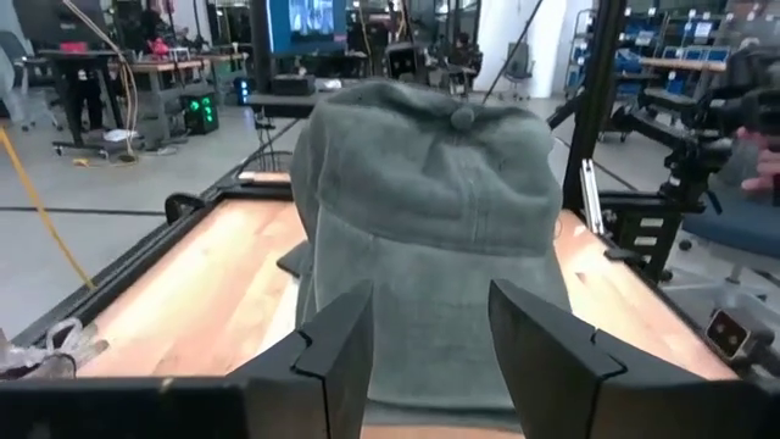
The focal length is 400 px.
Input: After going 200 mm forward, am I still short of the grey-green cap at (427, 207)? Write 1 for yes and 0 for no.
Output: 0
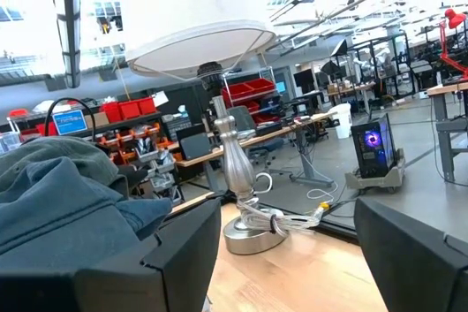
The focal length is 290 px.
Input: After going 40 mm forward, am I still short of the blue hat at (55, 220)? Write 1 for yes and 0 for no.
Output: 1
